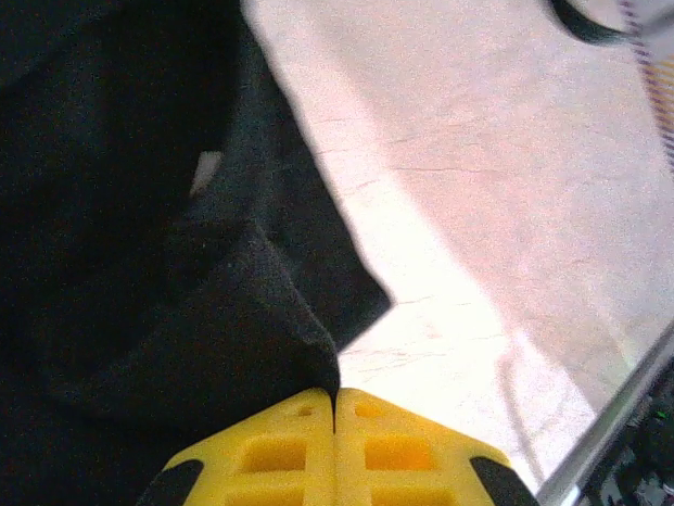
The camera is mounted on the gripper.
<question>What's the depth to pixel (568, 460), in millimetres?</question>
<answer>About 319 millimetres.</answer>
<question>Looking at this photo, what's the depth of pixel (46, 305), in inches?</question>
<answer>About 6.0 inches.</answer>
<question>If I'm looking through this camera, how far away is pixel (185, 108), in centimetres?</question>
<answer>About 19.3 centimetres.</answer>
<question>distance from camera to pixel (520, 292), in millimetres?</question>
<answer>About 312 millimetres.</answer>
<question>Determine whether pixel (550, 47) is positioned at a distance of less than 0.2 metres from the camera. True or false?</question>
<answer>False.</answer>
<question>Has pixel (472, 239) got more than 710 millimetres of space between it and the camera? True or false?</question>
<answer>False.</answer>
